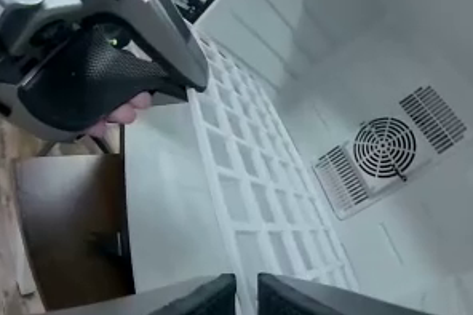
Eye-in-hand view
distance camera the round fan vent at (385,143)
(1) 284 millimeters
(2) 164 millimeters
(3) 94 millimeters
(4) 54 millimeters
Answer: (1) 284 millimeters
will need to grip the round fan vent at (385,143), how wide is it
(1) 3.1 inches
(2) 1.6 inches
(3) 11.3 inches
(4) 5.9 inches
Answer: (1) 3.1 inches
